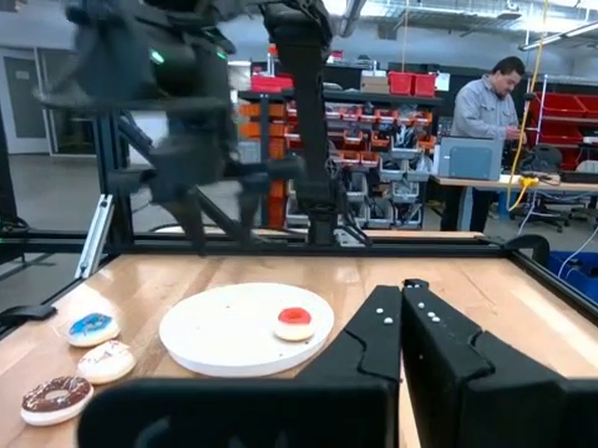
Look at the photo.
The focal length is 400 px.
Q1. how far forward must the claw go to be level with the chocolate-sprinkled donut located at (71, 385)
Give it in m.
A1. 0.177 m

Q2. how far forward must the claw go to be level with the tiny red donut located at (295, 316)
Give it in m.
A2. 0.305 m

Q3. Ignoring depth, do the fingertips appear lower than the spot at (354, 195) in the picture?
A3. yes

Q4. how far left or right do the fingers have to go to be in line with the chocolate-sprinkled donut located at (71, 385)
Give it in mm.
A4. left by 259 mm

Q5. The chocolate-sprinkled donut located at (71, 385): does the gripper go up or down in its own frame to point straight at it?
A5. down

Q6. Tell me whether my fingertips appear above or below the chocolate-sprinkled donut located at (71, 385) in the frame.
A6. above

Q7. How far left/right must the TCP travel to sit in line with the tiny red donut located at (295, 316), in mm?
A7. left by 86 mm

